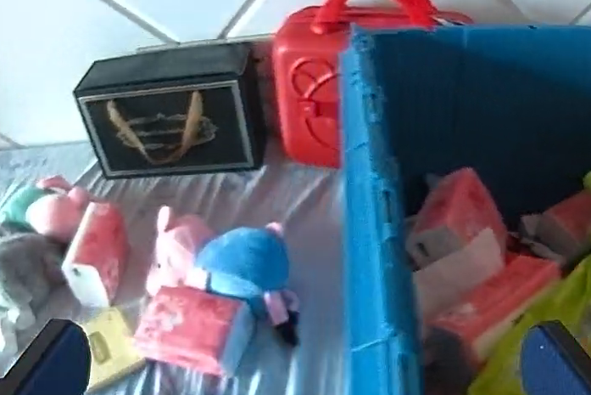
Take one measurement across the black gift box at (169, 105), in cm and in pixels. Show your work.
Actual size ≈ 20.6 cm
Endpoints: (164, 48), (175, 173)
Size in the image = √((175 − 164)² + (173 − 48)²) = 125 px
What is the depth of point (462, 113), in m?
0.58
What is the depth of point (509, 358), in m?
0.34
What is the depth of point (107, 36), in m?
0.85
